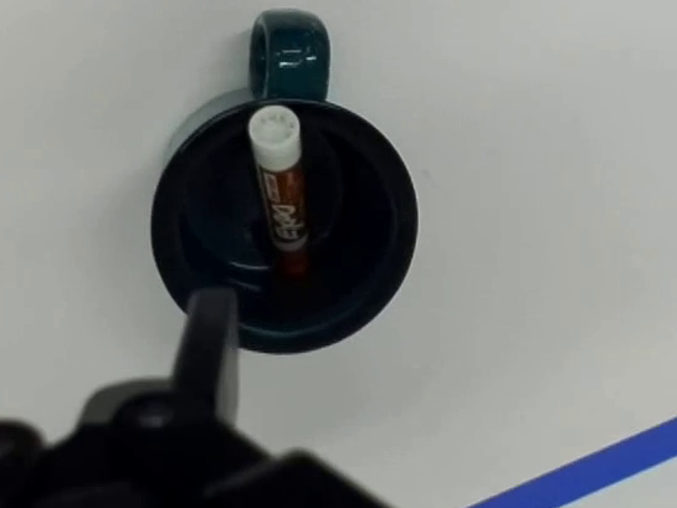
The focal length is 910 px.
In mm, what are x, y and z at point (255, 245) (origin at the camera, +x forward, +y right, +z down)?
(402, -37, -4)

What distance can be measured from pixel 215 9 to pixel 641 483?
1.159 ft

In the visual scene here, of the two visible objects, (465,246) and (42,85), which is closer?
(42,85)

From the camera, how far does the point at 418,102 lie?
44.4 centimetres

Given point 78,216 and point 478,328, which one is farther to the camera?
point 478,328

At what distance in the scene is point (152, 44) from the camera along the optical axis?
40.9cm

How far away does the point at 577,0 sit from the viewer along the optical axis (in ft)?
1.453

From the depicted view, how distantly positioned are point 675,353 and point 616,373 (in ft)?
0.115

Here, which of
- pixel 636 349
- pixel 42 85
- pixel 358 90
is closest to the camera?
pixel 42 85

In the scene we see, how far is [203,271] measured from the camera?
367 mm

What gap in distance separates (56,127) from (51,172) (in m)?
0.021

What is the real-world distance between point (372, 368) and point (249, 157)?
0.148 metres

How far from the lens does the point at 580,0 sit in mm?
443

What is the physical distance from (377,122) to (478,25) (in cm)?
6.7

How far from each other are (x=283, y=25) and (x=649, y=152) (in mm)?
221

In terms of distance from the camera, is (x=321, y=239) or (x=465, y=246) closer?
(x=321, y=239)

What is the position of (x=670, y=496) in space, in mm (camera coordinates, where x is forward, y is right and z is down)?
(535, 190, 139)

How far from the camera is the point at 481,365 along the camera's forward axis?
0.490 meters

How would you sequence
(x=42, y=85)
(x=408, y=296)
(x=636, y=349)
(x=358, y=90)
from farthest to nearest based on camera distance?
1. (x=636, y=349)
2. (x=408, y=296)
3. (x=358, y=90)
4. (x=42, y=85)

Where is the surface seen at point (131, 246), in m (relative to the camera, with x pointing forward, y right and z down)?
(0.433, -0.100, -0.004)

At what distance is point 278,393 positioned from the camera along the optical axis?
0.470 m

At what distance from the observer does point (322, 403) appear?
47.6 cm

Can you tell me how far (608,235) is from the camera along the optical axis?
48.6cm
